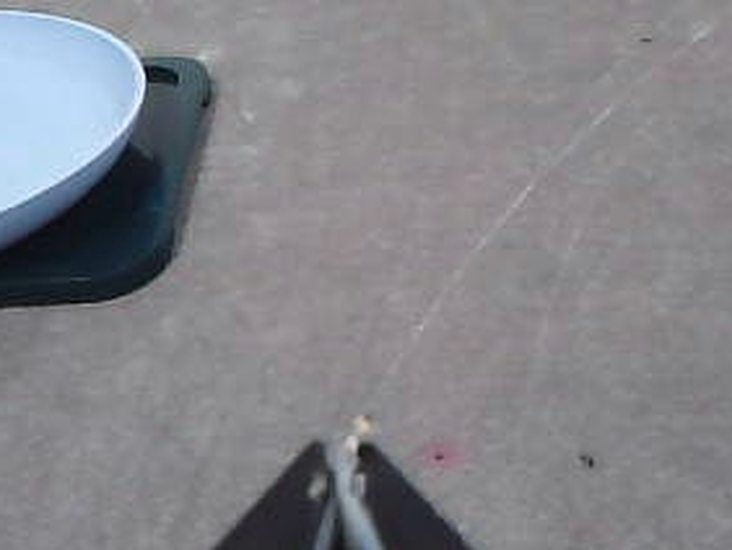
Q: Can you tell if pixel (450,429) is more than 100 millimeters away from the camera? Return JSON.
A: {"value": true}
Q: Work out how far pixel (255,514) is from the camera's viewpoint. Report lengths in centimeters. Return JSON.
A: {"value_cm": 10.9}
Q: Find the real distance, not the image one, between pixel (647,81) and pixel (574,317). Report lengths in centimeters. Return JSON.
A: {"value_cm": 15.5}
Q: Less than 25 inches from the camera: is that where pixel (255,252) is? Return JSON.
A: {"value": true}
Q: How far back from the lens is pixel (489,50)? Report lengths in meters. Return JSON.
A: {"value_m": 0.493}
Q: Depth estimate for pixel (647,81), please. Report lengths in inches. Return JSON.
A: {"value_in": 18.2}
